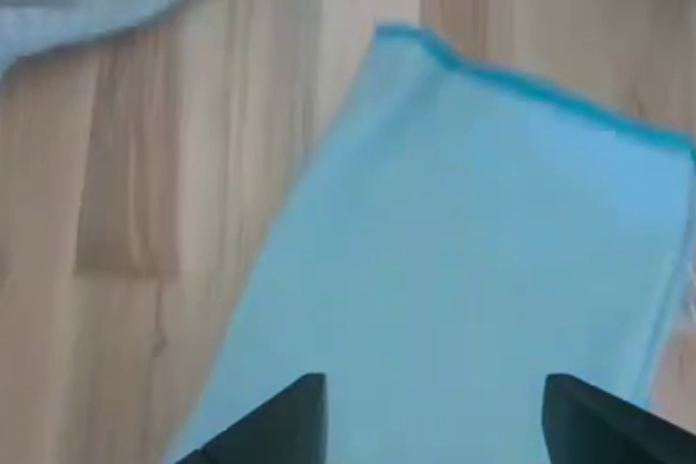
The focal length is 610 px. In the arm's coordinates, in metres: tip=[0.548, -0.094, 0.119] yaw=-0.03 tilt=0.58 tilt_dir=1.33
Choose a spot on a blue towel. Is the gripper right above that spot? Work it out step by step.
Blue towel: pixel (479, 307)
Going straight down, the gripper lands at: (360, 409)
Gap right in the image ≈ 0.048 m
Gap up in the image ≈ 0.039 m
Image right, in the arm's axes = (cos(yaw), sin(yaw)) = (cos(-0.03), sin(-0.03)) = (1.000, -0.030)
Image up, in the arm's axes = (-sin(yaw), cos(yaw)) = (0.030, 1.000)
Move = gap right * image right + gap up * image up = 0.048 * (1.000, -0.030) + 0.039 * (0.030, 1.000) = (0.049, 0.038) m
Target = tip + move = (0.548, -0.094) + (0.049, 0.038) = (0.597, -0.056) m
Distance to move = sqrt(0.049^2 + 0.038^2) = 0.062 m
Lined up (within 0.02 m)? 0.062 >= 0.02, so no
